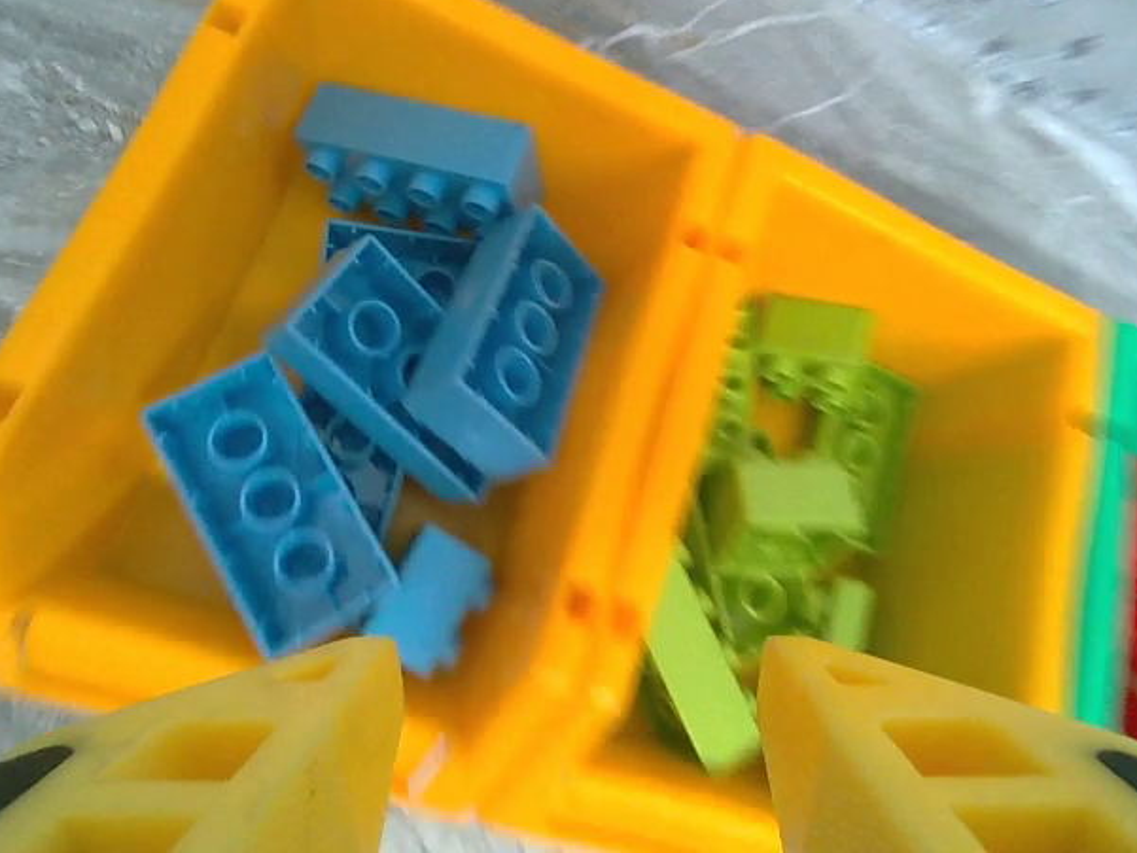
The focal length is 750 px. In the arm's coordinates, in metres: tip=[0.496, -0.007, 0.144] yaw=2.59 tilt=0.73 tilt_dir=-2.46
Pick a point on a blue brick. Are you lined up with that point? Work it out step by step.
Blue brick: pixel (297, 555)
Spot straight below the gripper: (466, 628)
Error right in the image ~ -0.041 m
Error up in the image ~ 0.017 m
Image right, in the arm's axes = (cos(yaw), sin(yaw)) = (cos(2.59), sin(2.59)) = (-0.852, 0.524)
Image up, in the arm's axes = (-sin(yaw), cos(yaw)) = (-0.524, -0.852)
Move = error right * image right + error up * image up = -0.041 * (-0.852, 0.524) + 0.017 * (-0.524, -0.852) = (0.026, -0.036) m
Goal = tip + move = (0.496, -0.007) + (0.026, -0.036) = (0.522, -0.043) m
Length of the move = sqrt(0.026**2 + (-0.036)**2) = 0.044 m
Lined up (within 0.02 m)? 0.044 >= 0.02, so no
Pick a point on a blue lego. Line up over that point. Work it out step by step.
Blue lego: pixel (405, 157)
Spot straight below the gripper: (466, 628)
Error right in the image ~ -0.022 m
Error up in the image ~ 0.118 m
Image right, in the arm's axes = (cos(yaw), sin(yaw)) = (cos(2.59), sin(2.59)) = (-0.852, 0.524)
Image up, in the arm's axes = (-sin(yaw), cos(yaw)) = (-0.524, -0.852)
Move = error right * image right + error up * image up = -0.022 * (-0.852, 0.524) + 0.118 * (-0.524, -0.852) = (-0.043, -0.112) m
Goal = tip + move = (0.496, -0.007) + (-0.043, -0.112) = (0.453, -0.119) m
Length of the move = sqrt((-0.043)**2 + (-0.112)**2) = 0.120 m
Lined up before the move (within 0.02 m)? 0.120 >= 0.02, so no
